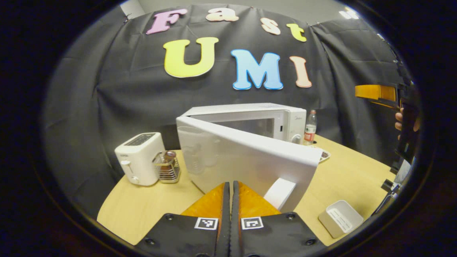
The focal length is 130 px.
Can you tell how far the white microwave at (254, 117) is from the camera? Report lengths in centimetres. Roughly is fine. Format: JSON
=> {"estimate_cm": 40}
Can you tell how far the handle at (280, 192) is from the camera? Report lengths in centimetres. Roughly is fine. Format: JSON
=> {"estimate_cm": 10}
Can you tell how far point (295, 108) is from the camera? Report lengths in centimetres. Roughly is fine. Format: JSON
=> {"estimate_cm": 45}
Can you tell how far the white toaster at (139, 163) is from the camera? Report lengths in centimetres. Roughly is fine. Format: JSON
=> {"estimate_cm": 35}
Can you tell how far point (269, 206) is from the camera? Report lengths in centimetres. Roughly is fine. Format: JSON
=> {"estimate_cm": 8}
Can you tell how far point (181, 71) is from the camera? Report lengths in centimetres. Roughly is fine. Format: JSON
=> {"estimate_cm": 64}
